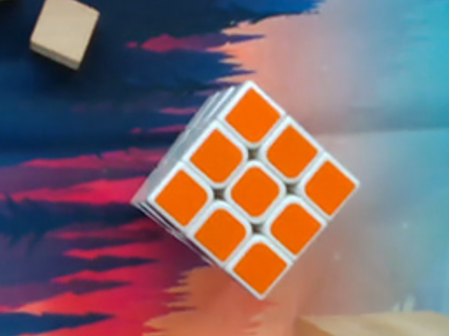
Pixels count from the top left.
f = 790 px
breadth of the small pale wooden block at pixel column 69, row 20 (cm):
2
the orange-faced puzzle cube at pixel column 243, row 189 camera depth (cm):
27
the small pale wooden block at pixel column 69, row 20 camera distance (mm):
293
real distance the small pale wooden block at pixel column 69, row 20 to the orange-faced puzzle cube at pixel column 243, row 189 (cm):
9
